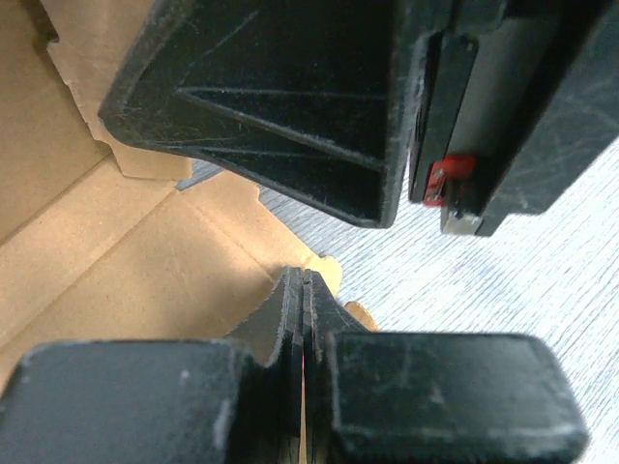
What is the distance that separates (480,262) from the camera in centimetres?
19.2

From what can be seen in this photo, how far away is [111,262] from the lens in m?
0.137

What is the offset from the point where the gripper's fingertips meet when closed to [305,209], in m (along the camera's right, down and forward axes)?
(0.001, -0.029, 0.016)

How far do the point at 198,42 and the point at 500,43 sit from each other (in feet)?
0.161

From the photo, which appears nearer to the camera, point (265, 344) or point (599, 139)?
point (599, 139)

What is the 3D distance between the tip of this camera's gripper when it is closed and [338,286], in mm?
20

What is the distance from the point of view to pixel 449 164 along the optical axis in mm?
70

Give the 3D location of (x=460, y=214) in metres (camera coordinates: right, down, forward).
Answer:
(0.028, -0.004, 0.072)

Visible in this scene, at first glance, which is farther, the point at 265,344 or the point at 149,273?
the point at 149,273

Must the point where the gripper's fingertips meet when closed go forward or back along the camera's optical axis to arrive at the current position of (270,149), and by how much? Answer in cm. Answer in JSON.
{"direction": "back", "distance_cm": 5.4}

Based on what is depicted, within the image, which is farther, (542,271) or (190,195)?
(542,271)

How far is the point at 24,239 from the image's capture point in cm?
12.9

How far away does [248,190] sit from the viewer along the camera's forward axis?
157mm

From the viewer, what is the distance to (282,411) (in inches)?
2.16

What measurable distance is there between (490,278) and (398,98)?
0.546 feet

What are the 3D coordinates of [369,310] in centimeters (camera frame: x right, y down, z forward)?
(2.6, 3.3, 16.5)

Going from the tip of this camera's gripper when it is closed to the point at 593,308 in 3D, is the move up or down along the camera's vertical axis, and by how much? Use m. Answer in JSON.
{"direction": "down", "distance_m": 0.024}

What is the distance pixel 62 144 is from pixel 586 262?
265mm

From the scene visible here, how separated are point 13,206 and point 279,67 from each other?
0.110m

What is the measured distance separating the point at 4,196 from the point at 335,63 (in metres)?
0.118

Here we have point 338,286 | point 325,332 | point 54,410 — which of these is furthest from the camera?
point 338,286

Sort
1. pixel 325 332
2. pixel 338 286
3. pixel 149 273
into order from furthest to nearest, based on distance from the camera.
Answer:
pixel 338 286 > pixel 149 273 > pixel 325 332

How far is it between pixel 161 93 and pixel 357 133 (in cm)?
4.3

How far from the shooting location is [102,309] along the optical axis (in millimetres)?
132

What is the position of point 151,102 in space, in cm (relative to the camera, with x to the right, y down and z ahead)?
(-3.6, -2.9, 8.5)

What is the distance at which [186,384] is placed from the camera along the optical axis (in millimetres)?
32

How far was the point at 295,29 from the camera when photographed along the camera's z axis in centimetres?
6.2
